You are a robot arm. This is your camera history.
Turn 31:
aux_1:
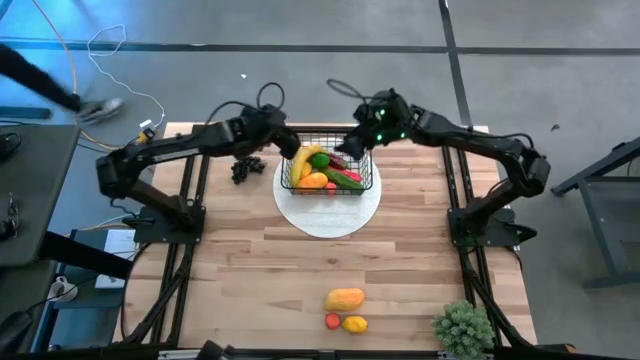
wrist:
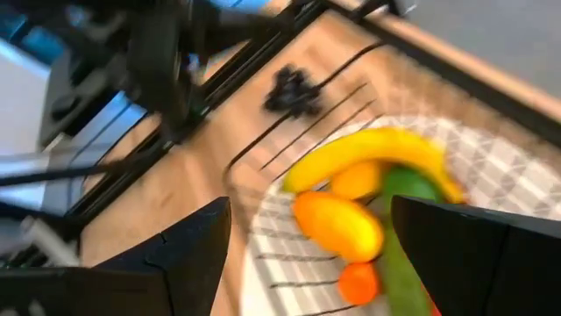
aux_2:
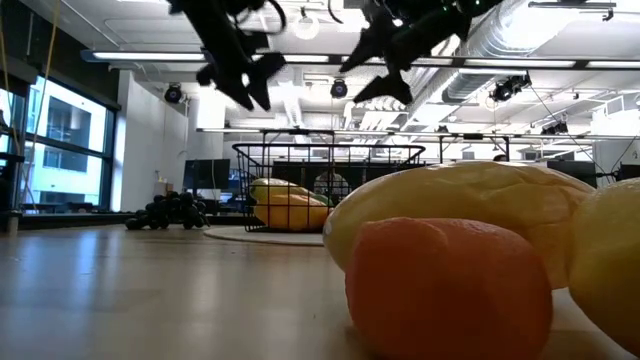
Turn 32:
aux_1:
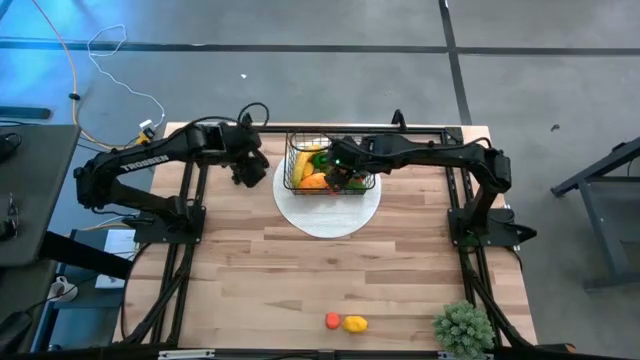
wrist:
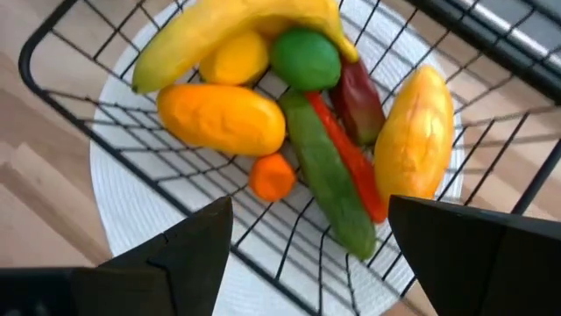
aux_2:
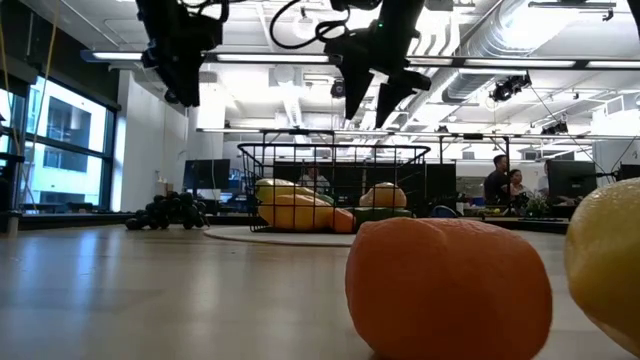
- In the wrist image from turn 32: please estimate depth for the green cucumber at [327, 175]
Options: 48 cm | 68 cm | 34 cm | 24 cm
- 24 cm
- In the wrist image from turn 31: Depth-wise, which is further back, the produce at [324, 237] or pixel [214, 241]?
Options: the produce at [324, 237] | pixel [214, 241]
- the produce at [324, 237]
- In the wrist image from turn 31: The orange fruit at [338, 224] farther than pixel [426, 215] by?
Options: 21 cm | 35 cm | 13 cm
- 21 cm
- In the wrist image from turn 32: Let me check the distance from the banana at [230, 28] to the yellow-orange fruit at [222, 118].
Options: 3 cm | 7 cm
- 7 cm
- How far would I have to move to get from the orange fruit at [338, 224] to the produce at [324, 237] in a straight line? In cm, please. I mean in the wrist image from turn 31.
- 2 cm.
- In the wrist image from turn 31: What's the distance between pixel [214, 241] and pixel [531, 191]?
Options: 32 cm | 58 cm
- 32 cm
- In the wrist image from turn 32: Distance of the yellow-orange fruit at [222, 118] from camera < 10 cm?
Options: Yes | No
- No
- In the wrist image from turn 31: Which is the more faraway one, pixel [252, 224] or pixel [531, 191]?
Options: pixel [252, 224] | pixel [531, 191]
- pixel [252, 224]
